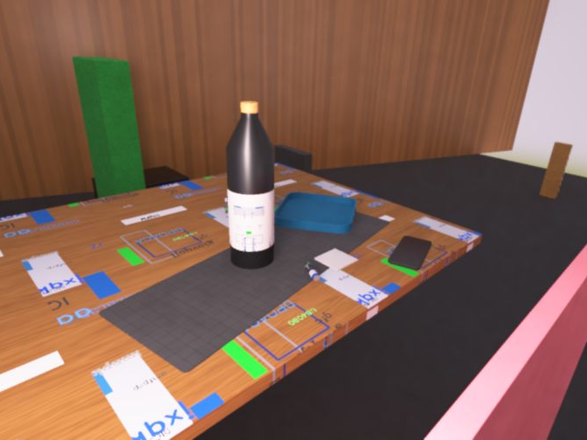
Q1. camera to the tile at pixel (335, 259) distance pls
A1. About 82 centimetres

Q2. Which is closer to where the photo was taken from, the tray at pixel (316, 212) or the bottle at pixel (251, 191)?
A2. The bottle

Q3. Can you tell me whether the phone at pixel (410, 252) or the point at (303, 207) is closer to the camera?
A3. The phone at pixel (410, 252)

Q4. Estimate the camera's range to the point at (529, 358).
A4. About 29 centimetres

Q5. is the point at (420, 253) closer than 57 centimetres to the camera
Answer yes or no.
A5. No

